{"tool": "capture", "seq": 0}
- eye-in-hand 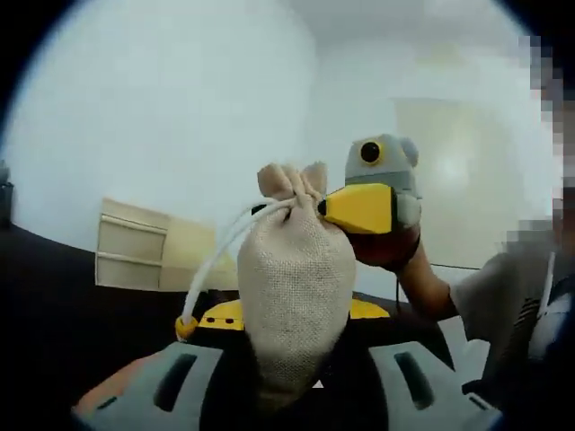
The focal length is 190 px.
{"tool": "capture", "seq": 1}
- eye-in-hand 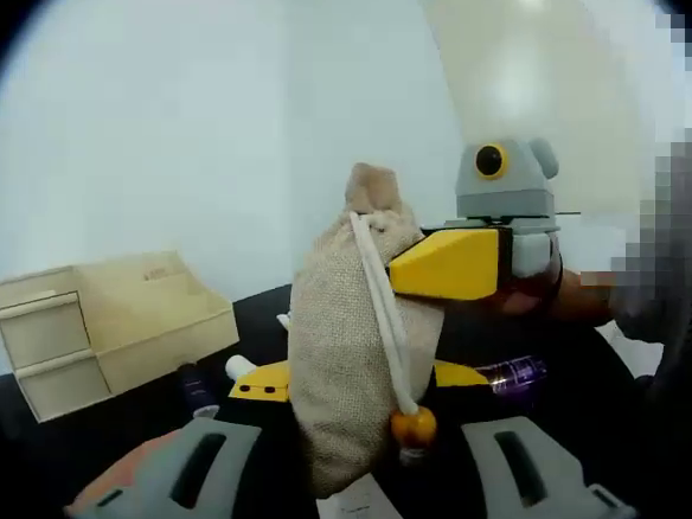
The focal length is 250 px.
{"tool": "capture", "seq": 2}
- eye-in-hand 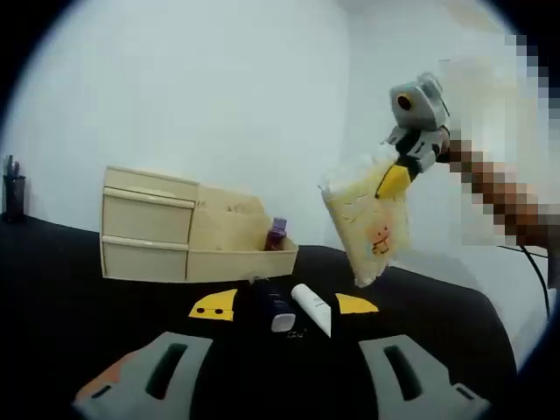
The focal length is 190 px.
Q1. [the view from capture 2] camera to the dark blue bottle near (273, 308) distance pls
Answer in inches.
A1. 7.3 inches

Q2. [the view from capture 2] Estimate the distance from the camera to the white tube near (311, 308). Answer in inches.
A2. 8.5 inches

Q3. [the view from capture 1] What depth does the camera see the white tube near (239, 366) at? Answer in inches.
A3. 8.6 inches

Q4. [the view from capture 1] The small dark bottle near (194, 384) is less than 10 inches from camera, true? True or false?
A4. True

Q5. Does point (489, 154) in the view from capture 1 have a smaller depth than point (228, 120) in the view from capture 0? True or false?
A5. True

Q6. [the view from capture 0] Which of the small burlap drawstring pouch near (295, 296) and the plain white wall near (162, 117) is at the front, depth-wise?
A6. The small burlap drawstring pouch

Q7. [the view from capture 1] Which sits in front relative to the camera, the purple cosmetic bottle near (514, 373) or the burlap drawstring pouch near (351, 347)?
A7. The burlap drawstring pouch

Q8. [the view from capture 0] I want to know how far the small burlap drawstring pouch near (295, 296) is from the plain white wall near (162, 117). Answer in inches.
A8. 23.1 inches

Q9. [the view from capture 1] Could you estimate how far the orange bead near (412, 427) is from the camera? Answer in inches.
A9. 2.5 inches

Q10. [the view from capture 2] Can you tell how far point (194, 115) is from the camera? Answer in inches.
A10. 14.8 inches

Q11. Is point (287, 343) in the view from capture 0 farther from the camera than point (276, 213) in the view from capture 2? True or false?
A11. False

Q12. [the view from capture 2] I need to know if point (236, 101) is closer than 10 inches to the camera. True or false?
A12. False

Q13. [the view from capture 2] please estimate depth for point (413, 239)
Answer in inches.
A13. 20.5 inches

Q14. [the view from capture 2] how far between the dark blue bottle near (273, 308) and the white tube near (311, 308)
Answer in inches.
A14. 2.3 inches

